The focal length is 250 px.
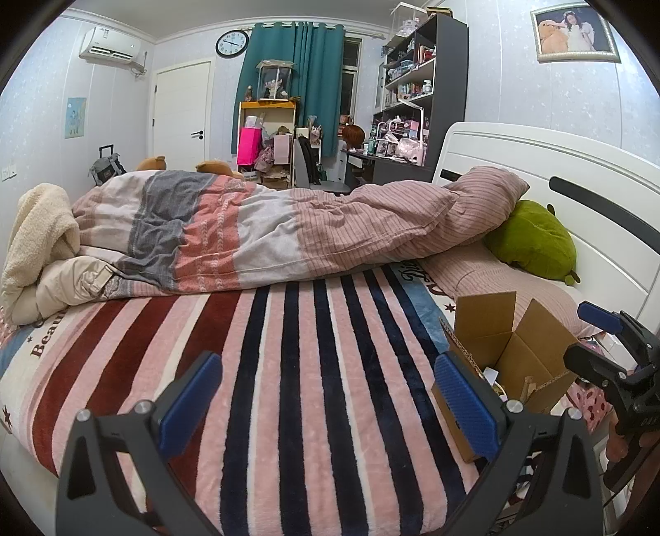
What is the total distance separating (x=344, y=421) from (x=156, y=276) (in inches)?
19.89

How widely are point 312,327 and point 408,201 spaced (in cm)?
39.3

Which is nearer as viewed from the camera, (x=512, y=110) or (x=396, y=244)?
(x=396, y=244)

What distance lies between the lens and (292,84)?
6.994 ft

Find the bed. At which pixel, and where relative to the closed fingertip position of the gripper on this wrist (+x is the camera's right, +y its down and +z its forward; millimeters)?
[289, 371], offset (-63, 113, 251)

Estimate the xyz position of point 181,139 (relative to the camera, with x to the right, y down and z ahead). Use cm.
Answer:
(-179.8, -170.0, 235.2)

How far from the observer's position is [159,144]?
2315mm

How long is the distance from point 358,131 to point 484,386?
8.182 ft

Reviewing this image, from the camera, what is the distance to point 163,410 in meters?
0.062

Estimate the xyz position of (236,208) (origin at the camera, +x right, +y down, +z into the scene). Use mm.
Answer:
(-230, -175, 587)

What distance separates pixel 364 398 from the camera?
34.9 centimetres

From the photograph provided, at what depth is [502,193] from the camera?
570 mm

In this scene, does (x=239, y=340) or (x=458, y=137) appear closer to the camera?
(x=239, y=340)

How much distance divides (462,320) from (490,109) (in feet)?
4.579

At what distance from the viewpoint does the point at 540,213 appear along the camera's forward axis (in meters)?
0.552

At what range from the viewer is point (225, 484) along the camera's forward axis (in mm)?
205

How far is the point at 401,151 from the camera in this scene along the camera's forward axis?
149.2cm

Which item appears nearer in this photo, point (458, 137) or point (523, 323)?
point (523, 323)
